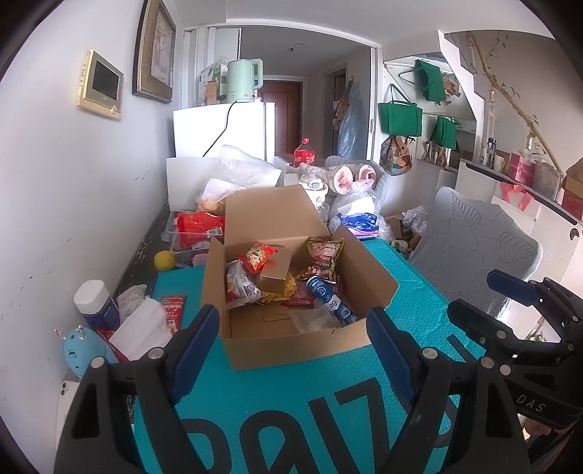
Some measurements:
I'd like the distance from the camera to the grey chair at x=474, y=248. 0.496 m
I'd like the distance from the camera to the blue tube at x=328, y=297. 0.375 m
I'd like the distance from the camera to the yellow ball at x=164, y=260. 0.479 m
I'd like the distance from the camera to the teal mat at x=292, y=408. 0.243 m
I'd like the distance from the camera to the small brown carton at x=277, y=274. 0.376 m
